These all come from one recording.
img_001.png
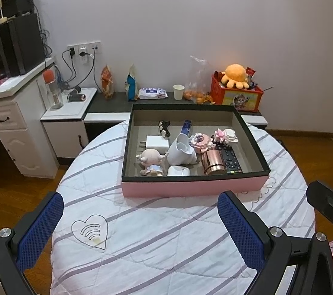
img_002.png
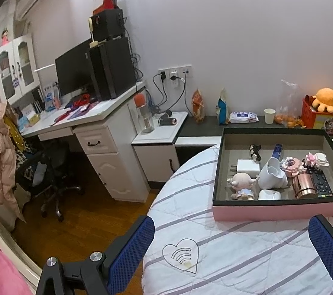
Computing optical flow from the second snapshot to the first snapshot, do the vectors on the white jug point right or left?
left

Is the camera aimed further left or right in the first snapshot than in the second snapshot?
right

